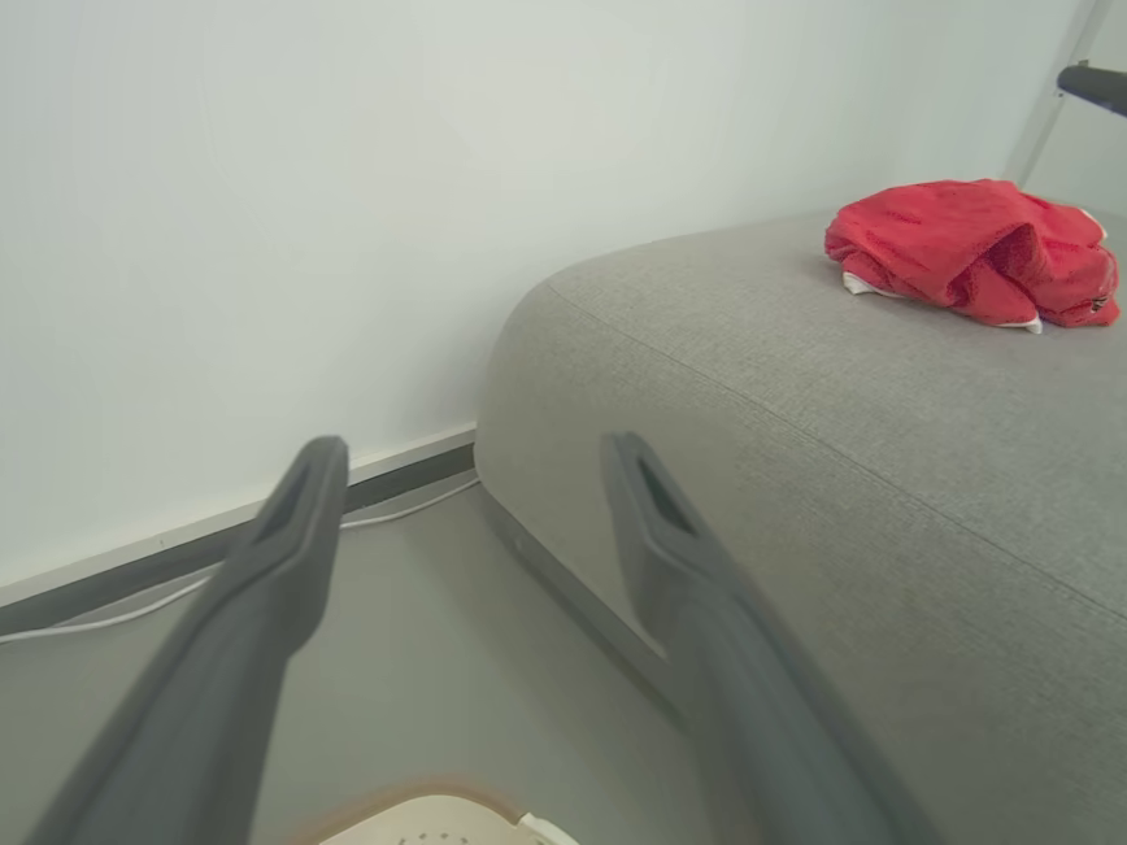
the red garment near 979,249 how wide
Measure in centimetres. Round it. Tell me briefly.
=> Close to 10 centimetres.
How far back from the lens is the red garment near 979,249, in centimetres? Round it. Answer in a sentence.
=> The camera is 43 centimetres from the red garment near 979,249.
